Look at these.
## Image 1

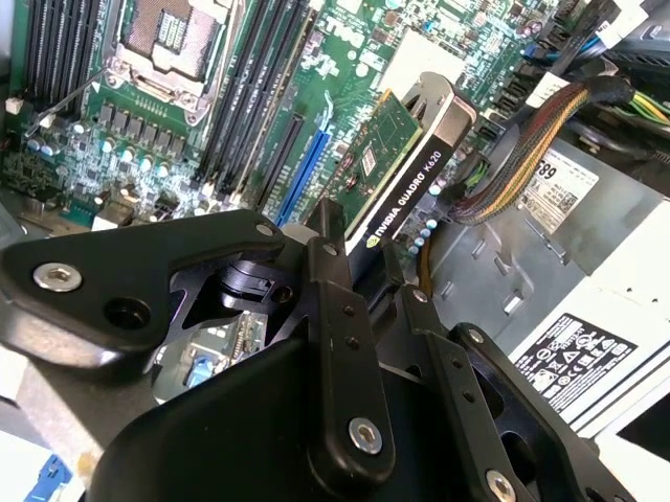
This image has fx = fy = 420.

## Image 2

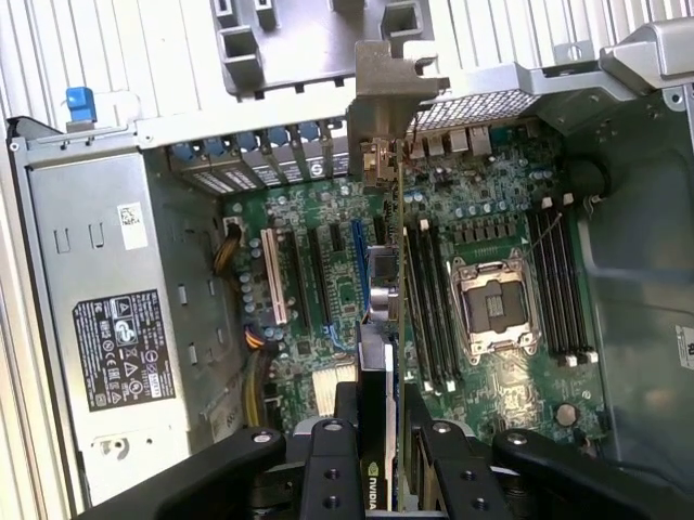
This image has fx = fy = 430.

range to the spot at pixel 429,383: 394 millimetres
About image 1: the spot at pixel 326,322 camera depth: 85 millimetres
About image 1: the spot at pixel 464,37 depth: 269 millimetres
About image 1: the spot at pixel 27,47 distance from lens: 270 millimetres
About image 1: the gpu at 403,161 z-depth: 123 millimetres
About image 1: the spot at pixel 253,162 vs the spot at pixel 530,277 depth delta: 83 millimetres
